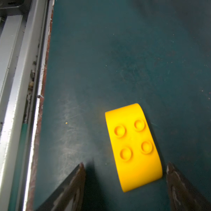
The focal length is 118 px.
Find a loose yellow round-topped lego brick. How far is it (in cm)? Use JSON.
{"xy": [132, 146], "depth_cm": 9.1}
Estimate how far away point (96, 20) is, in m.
0.178
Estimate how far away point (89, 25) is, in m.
0.174
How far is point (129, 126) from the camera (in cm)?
9.7
